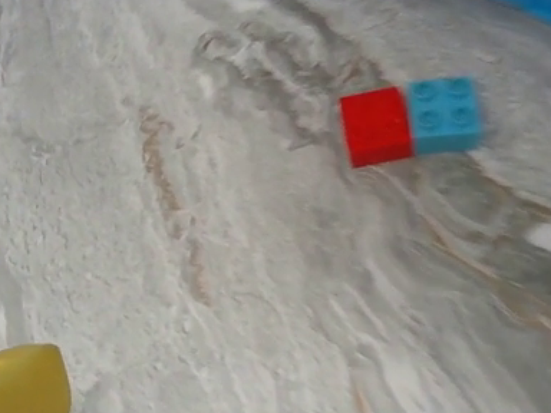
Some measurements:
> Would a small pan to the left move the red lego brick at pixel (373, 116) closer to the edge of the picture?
yes
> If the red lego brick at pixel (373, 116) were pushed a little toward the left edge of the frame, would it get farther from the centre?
no
